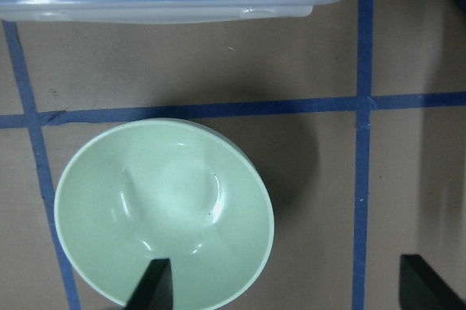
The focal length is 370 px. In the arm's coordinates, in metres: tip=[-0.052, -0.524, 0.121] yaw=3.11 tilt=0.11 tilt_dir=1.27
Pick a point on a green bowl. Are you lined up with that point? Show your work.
Green bowl: at (158, 188)
Spot straight below the gripper: (276, 173)
Offset right in the image ≈ -0.088 m
Offset up in the image ≈ -0.010 m
Image right, in the arm's axes = (cos(yaw), sin(yaw)) = (cos(3.11), sin(3.11)) = (-1.000, 0.032)
Image up, in the arm's axes = (-sin(yaw), cos(yaw)) = (-0.032, -1.000)
Move = offset right × image right + offset up × image up = -0.088 × (-1.000, 0.032) + (-0.010) × (-0.032, -1.000) = (0.088, 0.007) m
Goal = tip + move = (-0.052, -0.524) + (0.088, 0.007) = (0.036, -0.517) m
Length of the move = √(0.088² + 0.007²) = 0.088 m
Lined up (within 0.02 m)? 0.088 ≥ 0.02, so no
